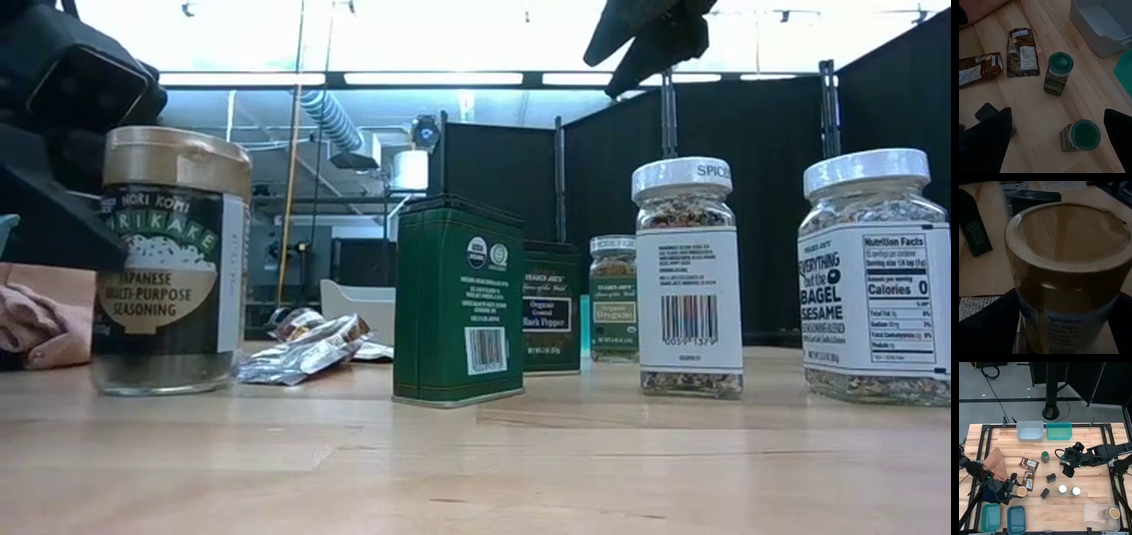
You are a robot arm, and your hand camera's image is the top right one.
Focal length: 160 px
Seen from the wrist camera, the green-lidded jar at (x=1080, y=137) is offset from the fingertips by 1.5 in right.
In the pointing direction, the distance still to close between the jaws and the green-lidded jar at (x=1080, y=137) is 3.5 in.
